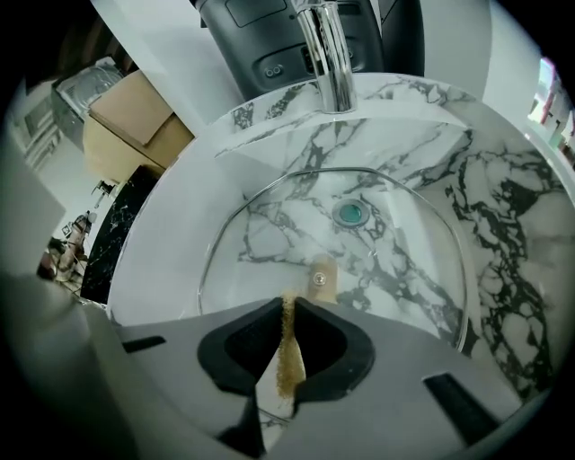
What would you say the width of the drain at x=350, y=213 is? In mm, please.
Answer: Looks like 61 mm.
